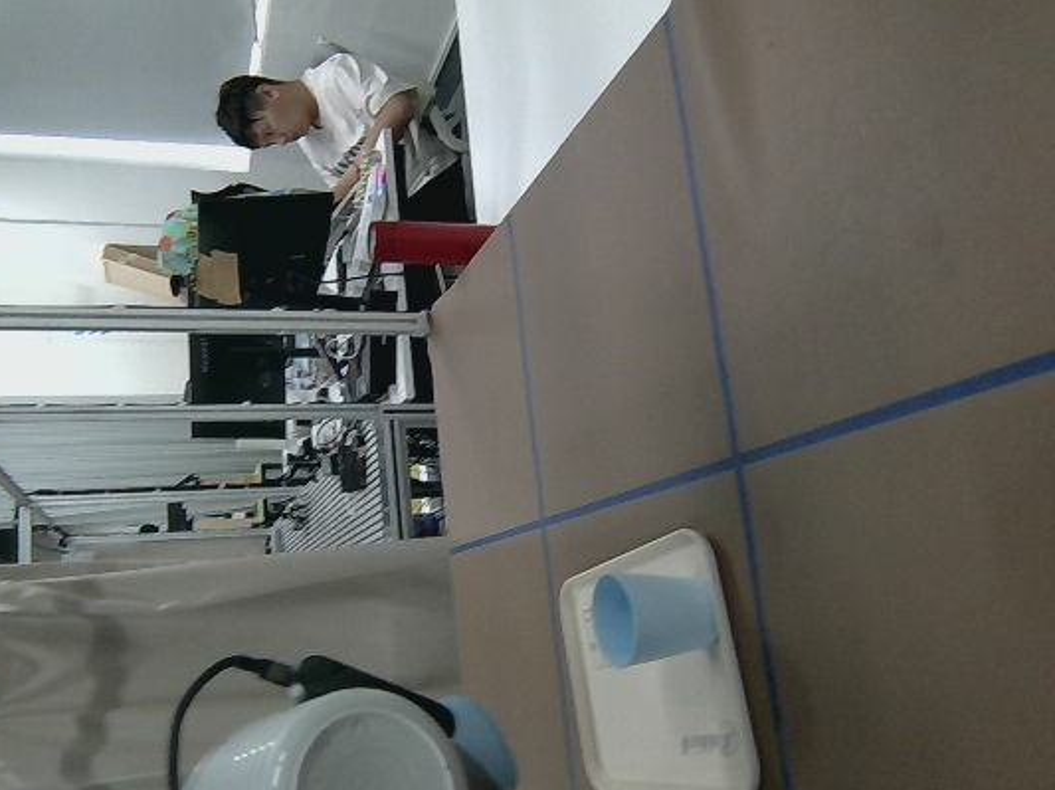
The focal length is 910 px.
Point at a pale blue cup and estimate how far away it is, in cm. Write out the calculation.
Pixel: (652, 618)
Endpoints: (593, 623), (713, 608)
Apparent size = √((713 - 593)² + (623 - 608)²) = 121 px
Actual size ≈ 9.9 cm
Distance from the camera = focal length · actual size / apparent size = 910 · 9.9 / 121 = 74.5 cm
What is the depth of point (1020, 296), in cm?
47.2
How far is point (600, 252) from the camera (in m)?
0.930
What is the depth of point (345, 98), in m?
2.564
